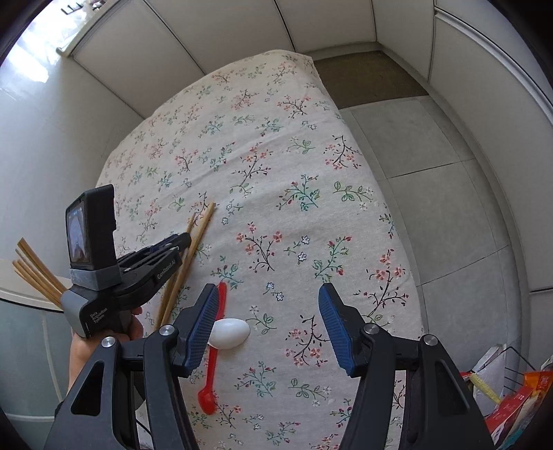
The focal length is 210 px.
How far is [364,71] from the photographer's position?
2.071ft

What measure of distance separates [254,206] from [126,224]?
27.7 centimetres

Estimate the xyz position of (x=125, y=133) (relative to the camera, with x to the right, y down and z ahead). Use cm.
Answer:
(-65.3, -45.4, 71.3)

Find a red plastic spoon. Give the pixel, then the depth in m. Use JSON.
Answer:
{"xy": [213, 360], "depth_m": 0.216}

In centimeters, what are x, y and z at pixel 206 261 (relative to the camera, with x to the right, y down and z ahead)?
(-7.9, 3.5, 25.4)

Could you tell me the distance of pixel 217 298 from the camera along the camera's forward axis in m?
0.114

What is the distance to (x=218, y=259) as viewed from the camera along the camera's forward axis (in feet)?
0.816

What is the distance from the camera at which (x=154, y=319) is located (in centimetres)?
26.0

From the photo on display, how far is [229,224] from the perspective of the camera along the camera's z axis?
25.4 cm

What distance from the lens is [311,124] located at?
0.254m

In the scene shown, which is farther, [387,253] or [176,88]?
[176,88]

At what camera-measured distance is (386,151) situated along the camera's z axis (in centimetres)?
52.9

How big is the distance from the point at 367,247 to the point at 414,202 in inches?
16.22

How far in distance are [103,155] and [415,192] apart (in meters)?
1.072

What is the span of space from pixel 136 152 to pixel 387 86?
88.1cm

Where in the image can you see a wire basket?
(515, 377)

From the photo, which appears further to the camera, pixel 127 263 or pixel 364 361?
pixel 127 263

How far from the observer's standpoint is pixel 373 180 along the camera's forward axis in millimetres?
218

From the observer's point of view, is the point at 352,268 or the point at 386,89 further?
the point at 386,89
